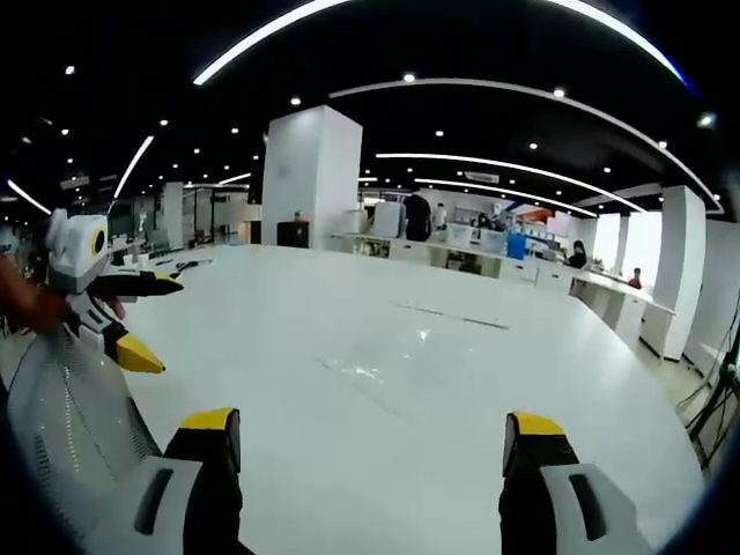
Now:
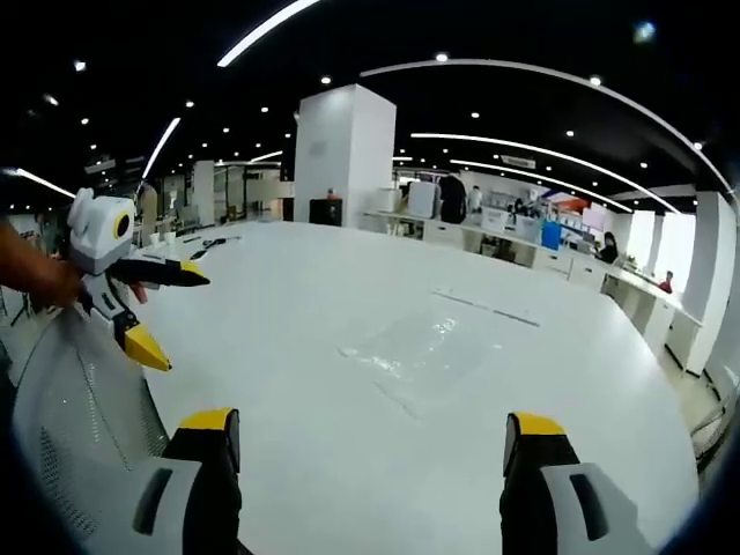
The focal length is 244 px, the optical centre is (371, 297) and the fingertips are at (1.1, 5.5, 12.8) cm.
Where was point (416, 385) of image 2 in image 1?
[398, 391]
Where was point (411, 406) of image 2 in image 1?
[395, 411]
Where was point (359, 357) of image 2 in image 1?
[340, 368]
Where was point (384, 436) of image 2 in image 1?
[374, 438]
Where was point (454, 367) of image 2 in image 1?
[434, 372]
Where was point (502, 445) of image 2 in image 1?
[500, 446]
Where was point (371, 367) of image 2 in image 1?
[354, 376]
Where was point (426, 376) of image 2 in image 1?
[407, 382]
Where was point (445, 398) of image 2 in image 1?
[429, 400]
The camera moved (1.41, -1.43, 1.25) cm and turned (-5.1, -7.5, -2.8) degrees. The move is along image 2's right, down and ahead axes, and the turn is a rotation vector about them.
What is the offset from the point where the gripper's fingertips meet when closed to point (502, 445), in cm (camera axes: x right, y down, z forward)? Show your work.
Same point in image 1: (500, 446)
Lens distortion: too large to triangulate
Depth by eye ≈ 20.0 cm
Right of the camera ≈ 14.2 cm
Down from the camera ≈ 16.2 cm
From the fingertips = (right, down, depth) - fingertips = (14.2, 16.2, 20.0) - (1.1, 5.5, 12.8) = (13.1, 10.7, 7.2) cm
Would closing now pinch that exact spot? no
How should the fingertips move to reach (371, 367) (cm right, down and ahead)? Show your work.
Same point in image 1: (354, 376)
Lens distortion: too large to triangulate
Depth by eye ≈ 32.3 cm
Right of the camera ≈ 0.1 cm
Down from the camera ≈ 9.6 cm
From the fingertips = (right, down, depth) - fingertips = (0.1, 9.6, 32.3) - (1.1, 5.5, 12.8) = (-1.0, 4.1, 19.5) cm
Would closing now pinch that exact spot? no
